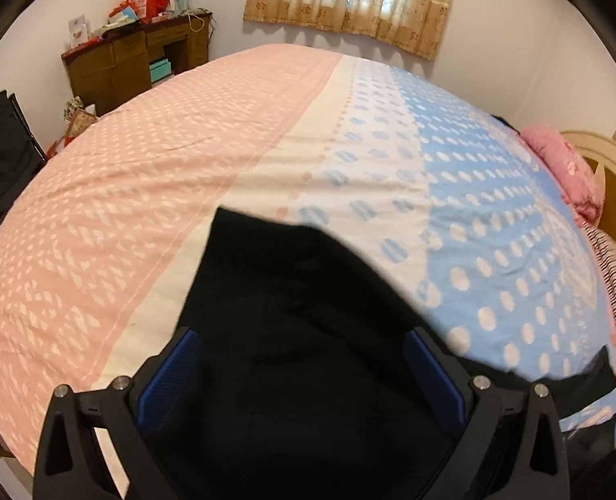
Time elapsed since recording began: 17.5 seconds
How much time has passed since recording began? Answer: 17.5 seconds
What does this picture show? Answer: A gripper's jaws are over a bed with a peach, cream and blue patterned cover and dark cloth lying on it, with a wooden desk and a curtain in the background.
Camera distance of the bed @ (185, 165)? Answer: Approx. 24.6 centimeters.
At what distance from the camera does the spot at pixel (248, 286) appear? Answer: Approx. 17.8 centimeters.
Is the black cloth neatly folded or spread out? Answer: The black cloth is spread out.
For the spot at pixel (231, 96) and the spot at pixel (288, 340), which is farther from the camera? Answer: The spot at pixel (231, 96).
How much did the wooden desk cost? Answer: The photo can't tell me what the desk cost.
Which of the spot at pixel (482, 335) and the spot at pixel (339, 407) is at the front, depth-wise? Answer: The spot at pixel (339, 407).
